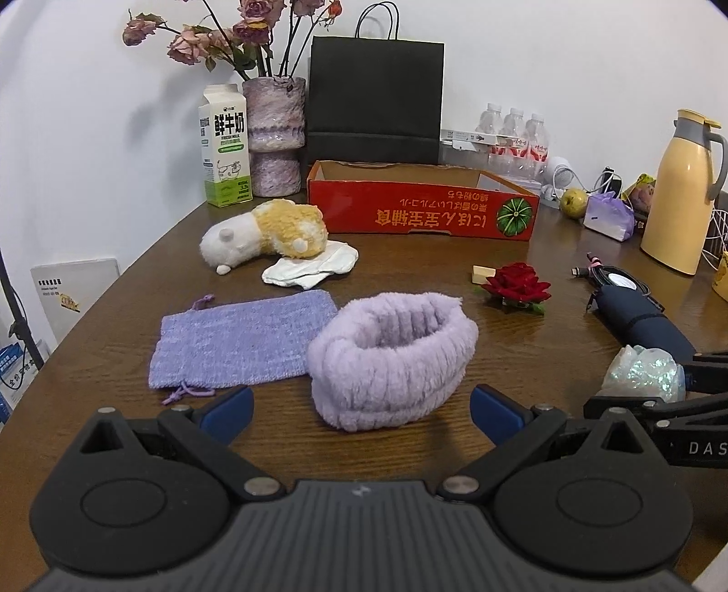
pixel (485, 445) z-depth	164 millimetres
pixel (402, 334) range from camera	181 millimetres
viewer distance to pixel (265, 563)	38 millimetres
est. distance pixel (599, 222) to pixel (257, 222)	635 millimetres
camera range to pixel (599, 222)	554 millimetres
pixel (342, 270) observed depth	315 millimetres
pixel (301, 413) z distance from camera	182 millimetres
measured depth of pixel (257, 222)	338 millimetres
